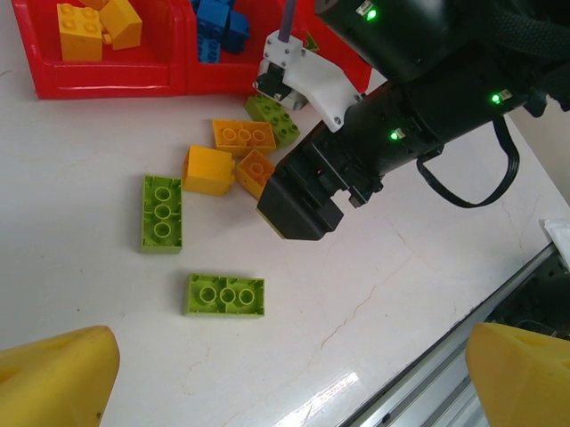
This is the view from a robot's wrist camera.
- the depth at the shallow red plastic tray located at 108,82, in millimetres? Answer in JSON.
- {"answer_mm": 295}
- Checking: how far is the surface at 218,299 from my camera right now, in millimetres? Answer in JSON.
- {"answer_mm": 281}
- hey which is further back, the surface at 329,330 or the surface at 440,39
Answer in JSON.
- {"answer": "surface at 329,330"}
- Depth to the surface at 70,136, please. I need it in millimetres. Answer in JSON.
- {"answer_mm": 298}
